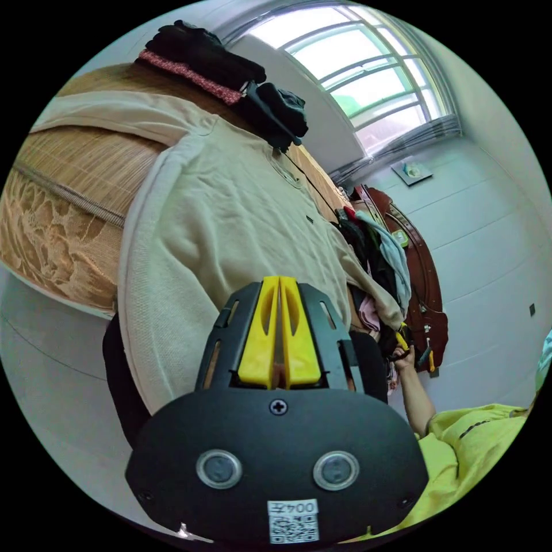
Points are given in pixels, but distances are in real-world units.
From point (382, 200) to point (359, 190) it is 0.42 m.
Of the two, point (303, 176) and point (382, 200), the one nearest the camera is point (303, 176).
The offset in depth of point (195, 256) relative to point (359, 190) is -2.00 m.
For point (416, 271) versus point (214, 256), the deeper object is point (416, 271).
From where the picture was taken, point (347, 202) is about 1.97 m away.
